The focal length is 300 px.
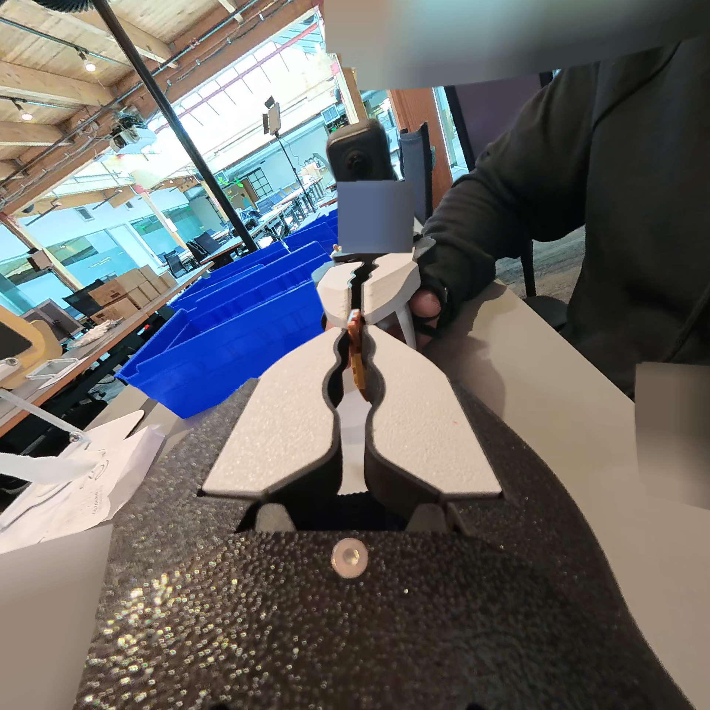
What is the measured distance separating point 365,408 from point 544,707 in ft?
0.831

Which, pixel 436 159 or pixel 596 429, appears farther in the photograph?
pixel 436 159

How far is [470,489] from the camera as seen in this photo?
0.208ft

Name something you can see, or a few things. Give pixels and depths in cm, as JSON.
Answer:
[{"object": "grey table", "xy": [538, 422], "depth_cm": 20.4}]

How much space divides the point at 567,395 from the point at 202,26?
6840 millimetres

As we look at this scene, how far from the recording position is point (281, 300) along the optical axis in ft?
1.121

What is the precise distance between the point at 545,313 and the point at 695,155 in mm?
267

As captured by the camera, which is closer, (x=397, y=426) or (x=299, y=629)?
(x=299, y=629)

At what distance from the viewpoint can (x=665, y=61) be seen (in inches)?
8.74

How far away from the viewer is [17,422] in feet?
4.245

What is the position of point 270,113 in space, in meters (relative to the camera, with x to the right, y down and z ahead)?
(-0.928, -2.649, 3.270)

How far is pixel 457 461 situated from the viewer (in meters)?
0.069

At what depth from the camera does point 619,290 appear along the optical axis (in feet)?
0.897

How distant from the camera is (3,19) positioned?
292.2 centimetres

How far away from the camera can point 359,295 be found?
16.2cm

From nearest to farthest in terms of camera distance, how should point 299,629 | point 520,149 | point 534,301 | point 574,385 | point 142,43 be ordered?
point 299,629
point 574,385
point 520,149
point 534,301
point 142,43

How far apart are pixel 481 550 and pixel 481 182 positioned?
43.1 centimetres

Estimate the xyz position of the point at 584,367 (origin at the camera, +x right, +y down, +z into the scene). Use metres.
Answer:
(0.171, 0.009, 0.223)
